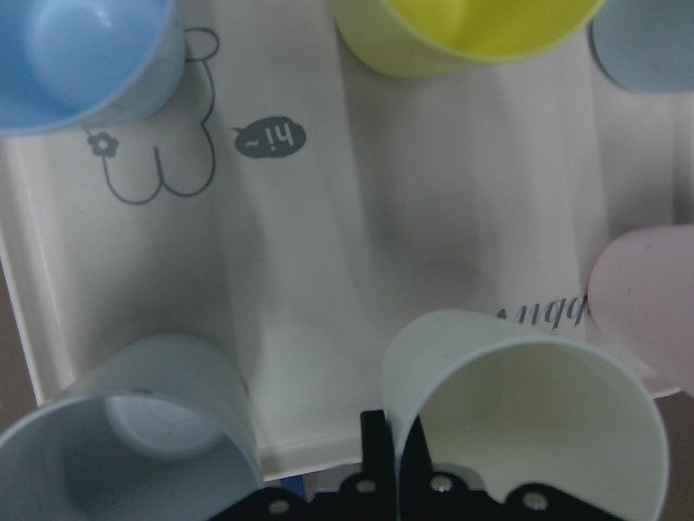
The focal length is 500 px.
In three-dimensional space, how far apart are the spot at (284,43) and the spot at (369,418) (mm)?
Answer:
143 mm
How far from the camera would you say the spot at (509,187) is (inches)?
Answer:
8.7 in
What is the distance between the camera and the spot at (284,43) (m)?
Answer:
0.196 m
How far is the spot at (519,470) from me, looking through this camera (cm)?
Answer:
18.7 cm
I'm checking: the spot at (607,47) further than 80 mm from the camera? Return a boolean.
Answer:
True
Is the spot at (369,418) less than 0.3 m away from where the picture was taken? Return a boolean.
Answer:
True
